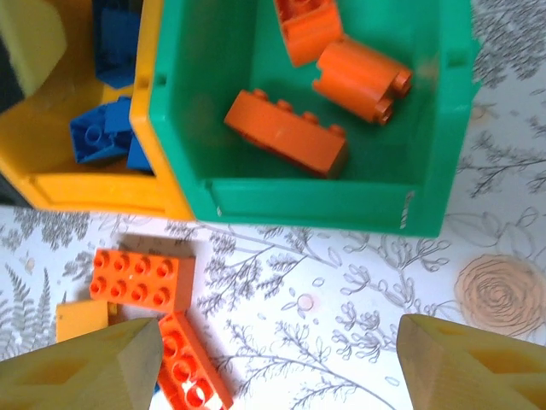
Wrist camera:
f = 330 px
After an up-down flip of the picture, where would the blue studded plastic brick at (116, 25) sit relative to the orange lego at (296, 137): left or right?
left
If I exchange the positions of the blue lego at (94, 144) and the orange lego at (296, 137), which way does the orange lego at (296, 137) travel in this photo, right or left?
left
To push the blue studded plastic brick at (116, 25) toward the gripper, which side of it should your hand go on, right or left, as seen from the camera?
left
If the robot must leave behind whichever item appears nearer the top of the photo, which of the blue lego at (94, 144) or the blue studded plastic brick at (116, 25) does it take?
the blue lego
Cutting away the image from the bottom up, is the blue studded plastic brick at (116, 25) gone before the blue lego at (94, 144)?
no
